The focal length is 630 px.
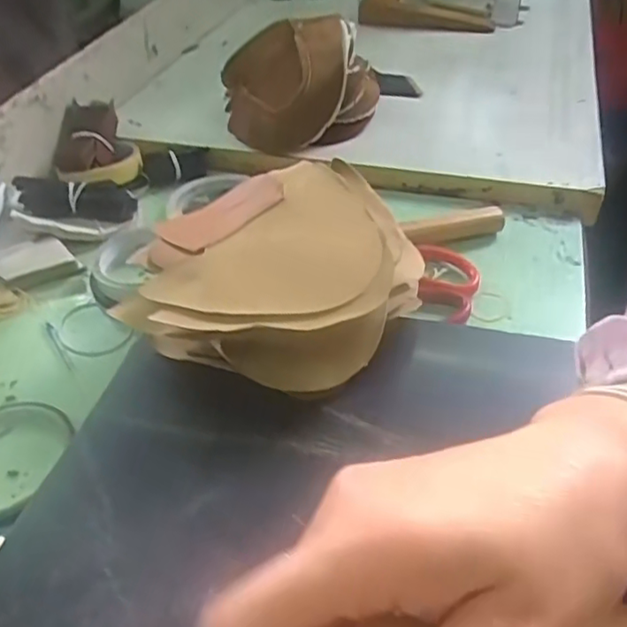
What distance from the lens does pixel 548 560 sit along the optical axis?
0.157 m

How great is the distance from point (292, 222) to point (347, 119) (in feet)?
0.810

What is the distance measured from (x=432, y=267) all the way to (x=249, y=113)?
24.9 cm

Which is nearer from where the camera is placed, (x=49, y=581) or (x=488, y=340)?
(x=49, y=581)

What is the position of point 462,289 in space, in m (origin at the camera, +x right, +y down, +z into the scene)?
(0.117, -0.019, 0.491)

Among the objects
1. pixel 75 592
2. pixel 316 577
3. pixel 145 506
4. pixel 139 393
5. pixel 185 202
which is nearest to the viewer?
pixel 316 577

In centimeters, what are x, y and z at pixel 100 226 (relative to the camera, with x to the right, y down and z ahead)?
(-19.2, -7.8, 56.5)

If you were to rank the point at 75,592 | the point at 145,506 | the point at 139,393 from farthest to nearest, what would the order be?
the point at 139,393 > the point at 145,506 > the point at 75,592

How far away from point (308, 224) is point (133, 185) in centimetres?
26.9

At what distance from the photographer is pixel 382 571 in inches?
5.98

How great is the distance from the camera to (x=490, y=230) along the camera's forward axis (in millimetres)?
551

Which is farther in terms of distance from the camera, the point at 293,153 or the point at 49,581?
the point at 293,153

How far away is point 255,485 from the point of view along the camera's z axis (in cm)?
35.1

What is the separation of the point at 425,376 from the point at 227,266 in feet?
0.491

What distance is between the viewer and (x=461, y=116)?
71.2 cm

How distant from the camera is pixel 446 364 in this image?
0.421 metres

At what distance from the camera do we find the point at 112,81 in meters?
0.673

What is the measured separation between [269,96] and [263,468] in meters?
0.376

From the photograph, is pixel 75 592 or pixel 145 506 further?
pixel 145 506

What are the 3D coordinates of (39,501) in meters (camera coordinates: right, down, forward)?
(-0.153, 0.105, 0.350)

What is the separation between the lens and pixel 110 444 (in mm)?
373

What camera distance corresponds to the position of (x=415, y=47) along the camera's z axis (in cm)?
78.3

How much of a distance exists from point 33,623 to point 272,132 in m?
0.453
